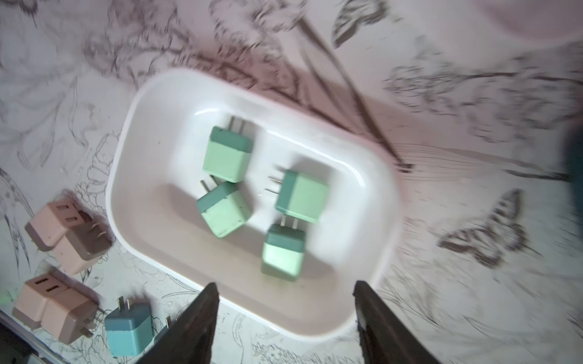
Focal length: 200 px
A point further along the ray from the two-tone mint plug at (x=227, y=157) past the teal plug at (x=128, y=324) lies on which side of the teal plug at (x=128, y=324), left or right?
Options: right | left
-> left
From the viewpoint of someone facing the lens, which side is the two-tone mint plug at (x=227, y=157) on when compared to the teal plug at (x=128, y=324), left or right?
Options: left | right
-> left
